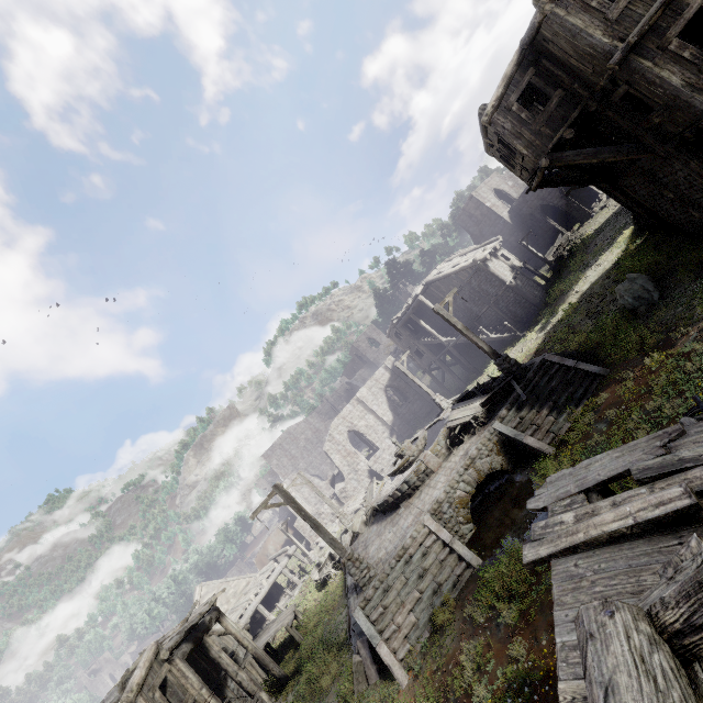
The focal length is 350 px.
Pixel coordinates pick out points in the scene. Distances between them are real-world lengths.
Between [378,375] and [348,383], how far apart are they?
26849mm

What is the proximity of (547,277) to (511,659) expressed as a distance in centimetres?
3152

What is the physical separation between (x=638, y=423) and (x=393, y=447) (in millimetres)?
30795

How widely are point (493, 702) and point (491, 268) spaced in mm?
27990

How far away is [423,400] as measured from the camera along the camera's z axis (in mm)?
40281

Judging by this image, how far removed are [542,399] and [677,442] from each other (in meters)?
9.64

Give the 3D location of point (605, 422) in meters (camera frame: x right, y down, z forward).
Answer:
(7.58, 2.11, 10.48)

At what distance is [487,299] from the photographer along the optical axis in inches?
1219

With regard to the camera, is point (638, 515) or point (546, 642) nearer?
point (638, 515)

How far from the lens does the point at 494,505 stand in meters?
12.4

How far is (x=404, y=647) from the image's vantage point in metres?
10.2

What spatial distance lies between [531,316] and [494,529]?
22.8 m

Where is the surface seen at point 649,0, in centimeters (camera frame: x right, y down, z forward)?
(768, -903, 905)

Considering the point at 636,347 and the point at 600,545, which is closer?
the point at 600,545

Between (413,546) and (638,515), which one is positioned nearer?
(638,515)

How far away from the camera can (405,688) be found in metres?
9.48

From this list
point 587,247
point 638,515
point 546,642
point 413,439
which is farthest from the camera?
point 587,247

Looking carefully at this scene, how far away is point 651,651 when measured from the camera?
1987mm

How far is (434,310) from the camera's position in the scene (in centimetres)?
1566

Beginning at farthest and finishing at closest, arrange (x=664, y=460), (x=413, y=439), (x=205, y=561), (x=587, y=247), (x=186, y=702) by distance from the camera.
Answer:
(x=205, y=561) > (x=587, y=247) > (x=413, y=439) > (x=186, y=702) > (x=664, y=460)

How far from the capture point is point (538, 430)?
12.6 meters

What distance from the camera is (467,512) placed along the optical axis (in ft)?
40.9

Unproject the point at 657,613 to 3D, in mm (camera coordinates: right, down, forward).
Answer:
(1875, 1606, 2154)
